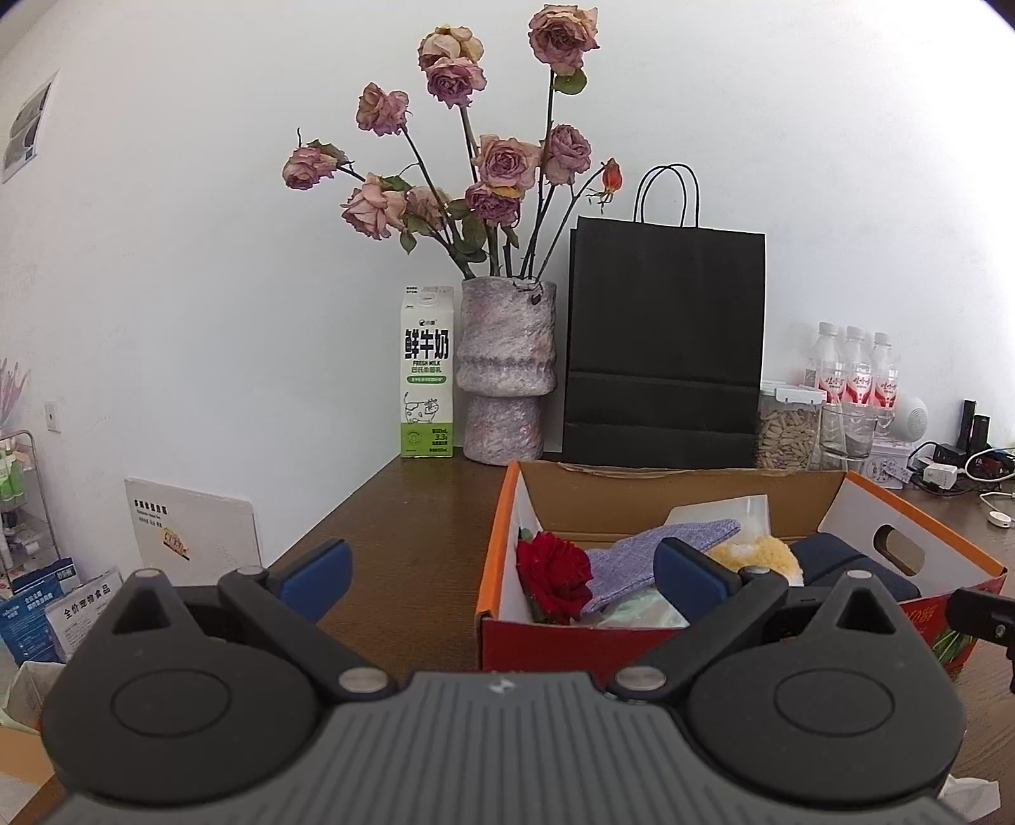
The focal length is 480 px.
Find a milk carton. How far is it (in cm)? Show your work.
Location: (428, 308)
Opposite edges: (426, 286), (426, 455)
Span in pixels = 455 - 286 = 169 px
Physical span ≈ 23.4 cm
Depth = focal length × physical span / span in pixels = 480 × 23.4 / 169 = 66.5 cm
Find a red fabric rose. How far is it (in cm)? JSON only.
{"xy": [555, 571], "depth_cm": 26.2}
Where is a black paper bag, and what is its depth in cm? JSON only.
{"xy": [667, 304], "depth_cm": 56.1}
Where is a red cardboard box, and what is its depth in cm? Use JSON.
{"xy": [590, 505], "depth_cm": 39.8}
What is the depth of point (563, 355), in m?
0.643
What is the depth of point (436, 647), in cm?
26.1
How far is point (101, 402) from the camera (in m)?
0.847
